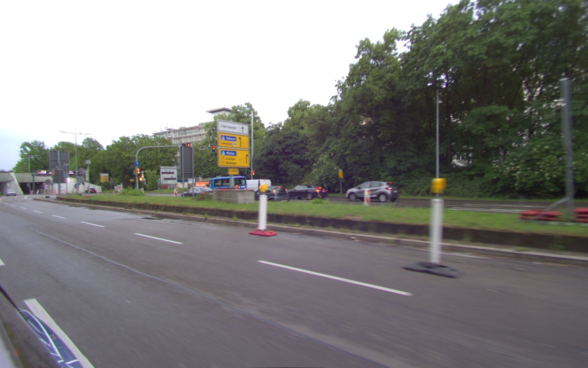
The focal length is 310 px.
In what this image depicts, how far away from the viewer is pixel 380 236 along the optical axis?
8.61 meters

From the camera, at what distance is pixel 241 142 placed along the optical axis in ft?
57.3

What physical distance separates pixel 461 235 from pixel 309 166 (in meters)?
34.8

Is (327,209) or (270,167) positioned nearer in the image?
(327,209)

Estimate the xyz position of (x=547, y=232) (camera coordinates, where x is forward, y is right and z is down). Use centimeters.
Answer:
(661, 558, 104)

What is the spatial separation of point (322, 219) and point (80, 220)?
1349 centimetres

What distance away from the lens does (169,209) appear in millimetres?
17217

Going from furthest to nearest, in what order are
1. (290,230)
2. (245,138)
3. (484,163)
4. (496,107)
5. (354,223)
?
(484,163)
(496,107)
(245,138)
(290,230)
(354,223)

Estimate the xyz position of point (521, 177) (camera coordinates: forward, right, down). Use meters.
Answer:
(21.91, 16.65, -0.37)

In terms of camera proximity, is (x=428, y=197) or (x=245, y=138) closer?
(x=245, y=138)

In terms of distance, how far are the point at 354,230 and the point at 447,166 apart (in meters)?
26.3

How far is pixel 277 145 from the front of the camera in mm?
41236

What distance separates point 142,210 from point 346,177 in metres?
22.2

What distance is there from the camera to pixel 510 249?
21.9ft

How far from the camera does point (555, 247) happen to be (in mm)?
6387

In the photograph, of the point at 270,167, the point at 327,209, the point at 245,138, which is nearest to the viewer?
the point at 327,209

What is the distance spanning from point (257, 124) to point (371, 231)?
60624mm

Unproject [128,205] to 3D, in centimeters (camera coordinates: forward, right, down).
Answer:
(2121, -1118, 154)

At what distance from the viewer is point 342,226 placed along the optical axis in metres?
9.68

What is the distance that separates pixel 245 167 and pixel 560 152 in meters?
21.3

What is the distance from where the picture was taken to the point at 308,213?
37.0 ft

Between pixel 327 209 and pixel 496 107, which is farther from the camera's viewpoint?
pixel 496 107

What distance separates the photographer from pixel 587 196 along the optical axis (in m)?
21.4
